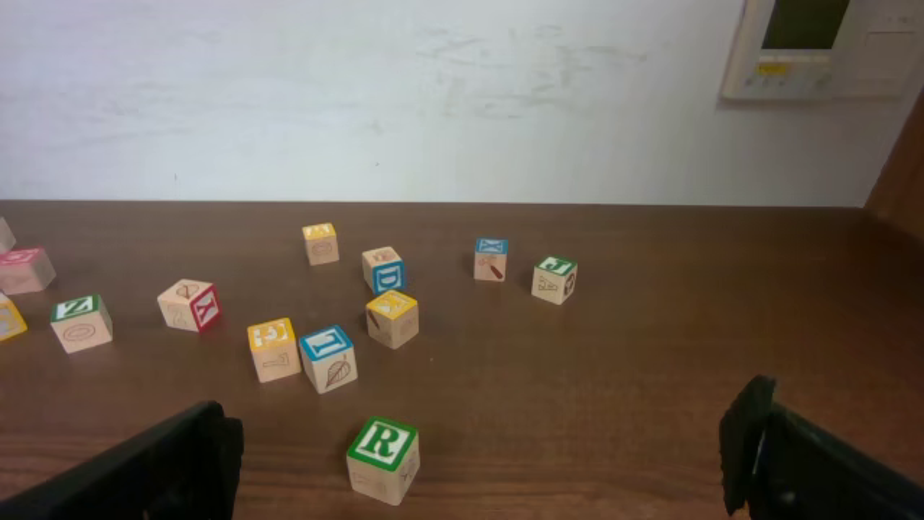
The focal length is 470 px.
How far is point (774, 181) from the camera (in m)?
0.620
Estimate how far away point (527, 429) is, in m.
0.305
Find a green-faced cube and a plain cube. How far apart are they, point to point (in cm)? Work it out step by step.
Green-faced cube: at (383, 455), depth ≈ 25.2 cm
Plain cube: at (556, 269), depth ≈ 42.2 cm
Gap in the image plane ≈ 16.1 cm
Depth gap = 42.2 − 25.2 = 17.0 cm
Distance = √(gap in the image plane² + depth gap²) = √(16.1² + 17.0²) = 23.4 cm
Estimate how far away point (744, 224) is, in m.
0.585
